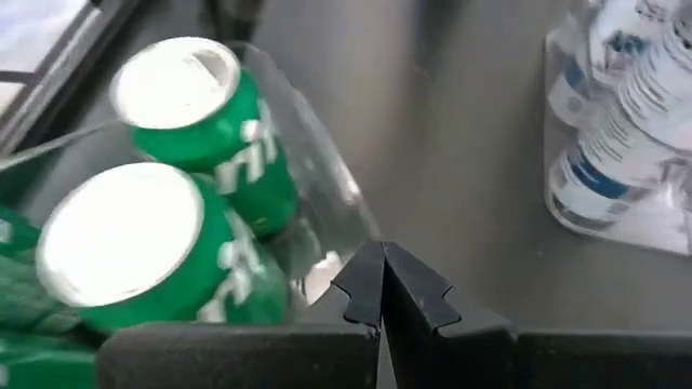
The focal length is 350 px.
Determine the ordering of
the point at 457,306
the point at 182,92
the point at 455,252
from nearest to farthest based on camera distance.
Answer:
the point at 457,306
the point at 182,92
the point at 455,252

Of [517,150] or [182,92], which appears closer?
[182,92]

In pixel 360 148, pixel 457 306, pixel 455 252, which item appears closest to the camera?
pixel 457 306

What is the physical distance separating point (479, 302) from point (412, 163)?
0.380 ft

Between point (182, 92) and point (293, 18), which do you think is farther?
point (293, 18)

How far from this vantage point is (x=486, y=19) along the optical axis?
1.189 ft

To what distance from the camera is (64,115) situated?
335 mm

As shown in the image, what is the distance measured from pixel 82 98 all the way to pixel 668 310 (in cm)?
51.3

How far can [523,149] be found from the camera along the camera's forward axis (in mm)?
284

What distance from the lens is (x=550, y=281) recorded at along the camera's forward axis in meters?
0.23

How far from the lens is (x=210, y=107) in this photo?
14.1 centimetres

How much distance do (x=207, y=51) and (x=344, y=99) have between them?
17.7 centimetres

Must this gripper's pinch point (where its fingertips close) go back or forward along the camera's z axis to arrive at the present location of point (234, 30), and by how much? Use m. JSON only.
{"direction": "forward", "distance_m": 0.076}

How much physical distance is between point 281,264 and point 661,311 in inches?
9.78

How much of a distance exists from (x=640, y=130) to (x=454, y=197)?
0.12m

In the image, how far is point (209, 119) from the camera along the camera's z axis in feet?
0.46

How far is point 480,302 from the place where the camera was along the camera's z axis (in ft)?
0.75

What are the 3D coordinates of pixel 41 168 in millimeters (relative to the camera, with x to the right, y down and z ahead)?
(-271, -26, 304)

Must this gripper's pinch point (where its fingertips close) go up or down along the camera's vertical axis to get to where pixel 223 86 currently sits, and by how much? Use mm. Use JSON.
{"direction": "up", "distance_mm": 66}

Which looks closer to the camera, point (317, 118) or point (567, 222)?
point (567, 222)

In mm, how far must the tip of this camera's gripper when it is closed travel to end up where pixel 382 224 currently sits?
151

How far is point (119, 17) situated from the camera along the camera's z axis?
0.39 meters

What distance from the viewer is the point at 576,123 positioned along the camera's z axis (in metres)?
0.27

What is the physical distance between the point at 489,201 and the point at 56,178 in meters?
0.36

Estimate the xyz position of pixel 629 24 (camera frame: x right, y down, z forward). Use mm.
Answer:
(168, -104, 208)

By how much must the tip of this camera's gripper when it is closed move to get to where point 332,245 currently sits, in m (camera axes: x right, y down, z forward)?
(-0.022, 0.016, 0.144)

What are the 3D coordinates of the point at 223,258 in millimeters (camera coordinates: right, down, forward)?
(-48, 23, 132)
